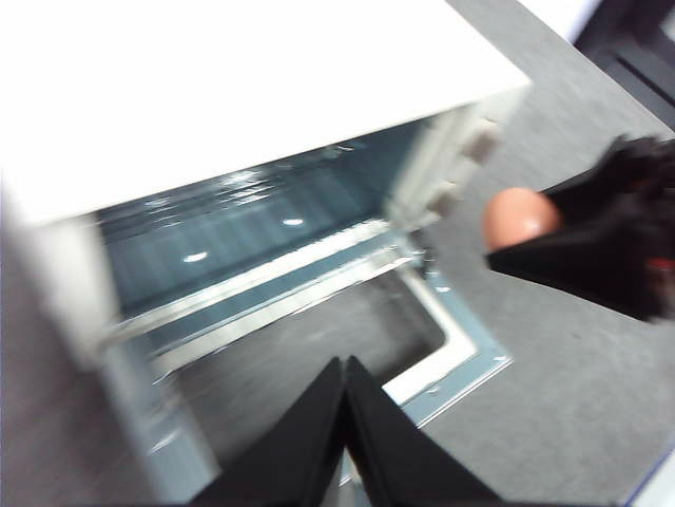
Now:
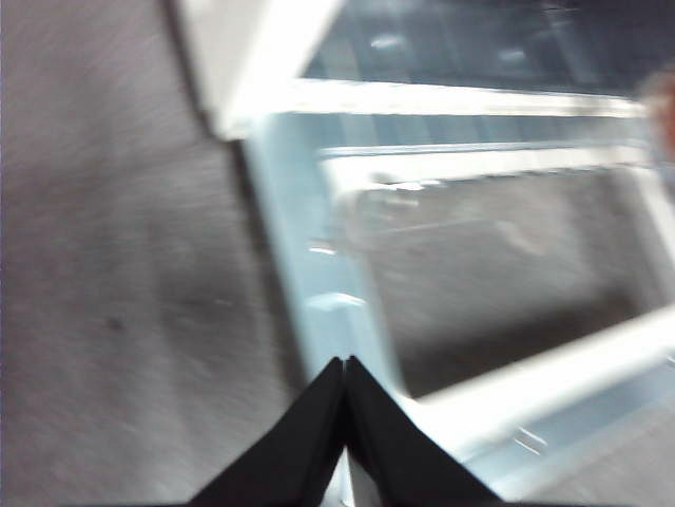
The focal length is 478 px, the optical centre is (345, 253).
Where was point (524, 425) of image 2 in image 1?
hidden
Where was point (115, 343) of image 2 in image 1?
out of view
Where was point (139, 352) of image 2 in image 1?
out of view
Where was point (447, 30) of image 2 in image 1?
[242, 226]
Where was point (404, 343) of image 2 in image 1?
[249, 447]
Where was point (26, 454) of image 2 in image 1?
out of view
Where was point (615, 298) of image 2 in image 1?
[414, 353]
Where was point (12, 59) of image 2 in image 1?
out of view
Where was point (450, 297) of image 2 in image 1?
[279, 403]
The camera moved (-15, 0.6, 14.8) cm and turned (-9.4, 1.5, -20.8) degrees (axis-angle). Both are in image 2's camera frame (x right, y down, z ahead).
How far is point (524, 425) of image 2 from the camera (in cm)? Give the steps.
Same point in image 1: hidden, so can't triangulate
Depth by eye ~ 20.3 cm
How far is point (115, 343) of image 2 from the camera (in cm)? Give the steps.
Same point in image 1: out of view, so can't triangulate
Depth by eye ~ 18.1 cm
